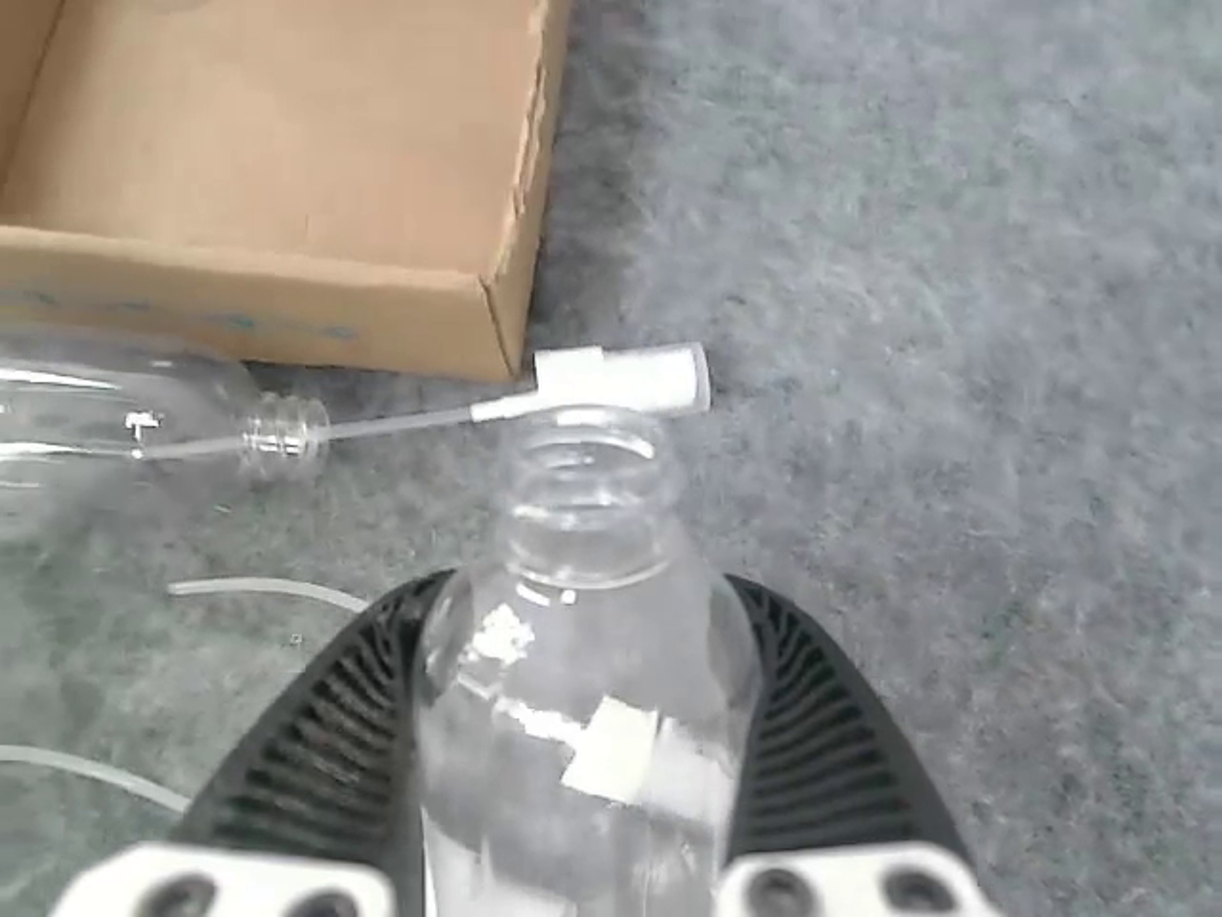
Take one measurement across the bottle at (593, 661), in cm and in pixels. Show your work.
Actual size ~ 4.4 cm
Edge pixels: (419, 661), (757, 661)
Size in pixels = 757 - 419 = 338 px
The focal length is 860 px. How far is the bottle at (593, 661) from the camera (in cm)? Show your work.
Distance = focal length * actual size / size in pixels = 860 * 4.4 / 338 = 11.2 cm
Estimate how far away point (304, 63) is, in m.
0.258
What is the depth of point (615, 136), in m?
0.251
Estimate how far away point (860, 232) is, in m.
0.241
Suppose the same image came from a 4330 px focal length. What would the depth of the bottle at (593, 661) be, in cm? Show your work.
Distance = focal length * actual size / size in pixels = 4330 * 4.4 / 338 = 56.4 cm
